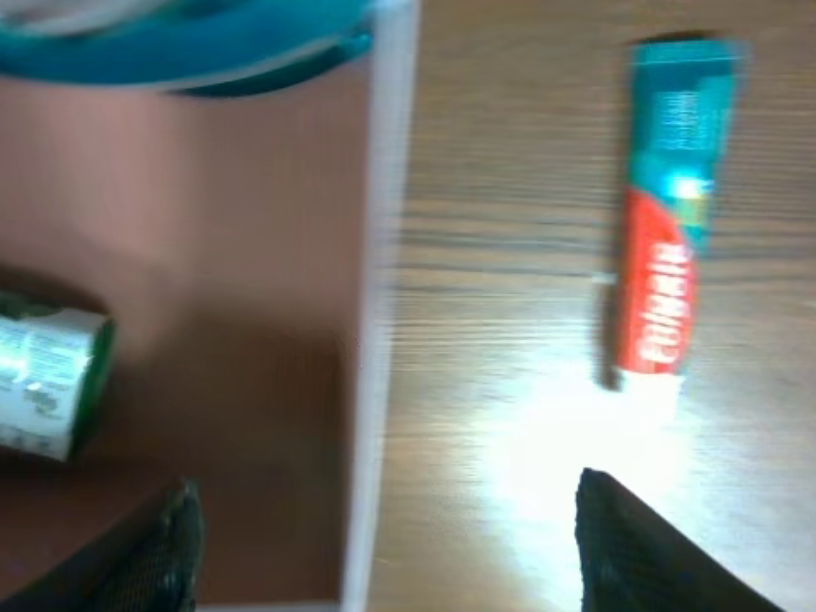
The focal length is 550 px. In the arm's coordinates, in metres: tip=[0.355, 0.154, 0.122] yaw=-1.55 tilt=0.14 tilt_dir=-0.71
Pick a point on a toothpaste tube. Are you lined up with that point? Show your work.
Toothpaste tube: at (685, 68)
Going straight down, the gripper lands at: (340, 286)
Offset right in the picture ~ 0.123 m
Offset up in the picture ~ 0.080 m
Picture right, in the arm's axes = (cos(yaw), sin(yaw)) = (cos(-1.55), sin(-1.55)) = (0.021, -1.000)
Picture up, in the arm's axes = (-sin(yaw), cos(yaw)) = (1.000, 0.021)
Move = offset right * picture right + offset up * picture up = 0.123 * (0.021, -1.000) + 0.080 * (1.000, 0.021) = (0.083, -0.121) m
Target = tip + move = (0.355, 0.154) + (0.083, -0.121) = (0.438, 0.033) m
Distance to move = sqrt(0.083**2 + (-0.121)**2) = 0.147 m
Lined up (within 0.02 m)? 0.147 >= 0.02, so no
